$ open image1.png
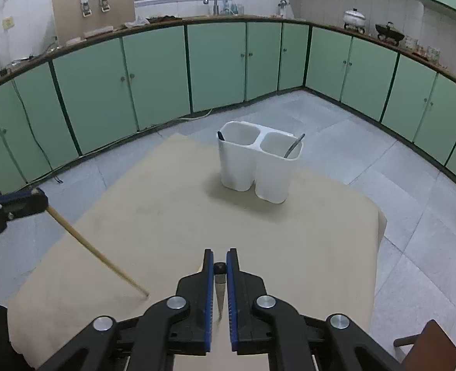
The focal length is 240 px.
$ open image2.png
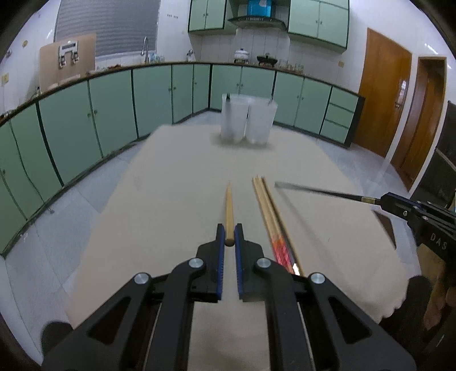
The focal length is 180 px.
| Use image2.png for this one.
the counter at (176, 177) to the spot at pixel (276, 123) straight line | 2.22 m |
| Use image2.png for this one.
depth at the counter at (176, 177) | 0.35 m |
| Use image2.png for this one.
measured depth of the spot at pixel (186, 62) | 1.63 m |
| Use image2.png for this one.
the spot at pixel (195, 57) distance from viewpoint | 2.35 m |
